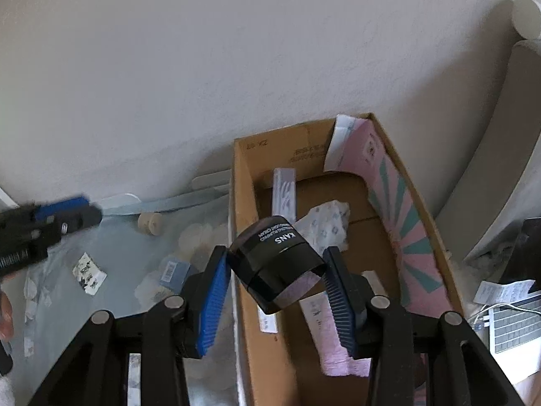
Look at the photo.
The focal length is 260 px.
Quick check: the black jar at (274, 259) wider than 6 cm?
No.
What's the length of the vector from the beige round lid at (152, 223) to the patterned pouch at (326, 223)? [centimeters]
25.1
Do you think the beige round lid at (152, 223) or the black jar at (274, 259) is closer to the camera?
black jar
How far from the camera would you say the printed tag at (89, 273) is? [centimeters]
29.8
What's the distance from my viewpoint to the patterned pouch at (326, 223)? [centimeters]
26.8
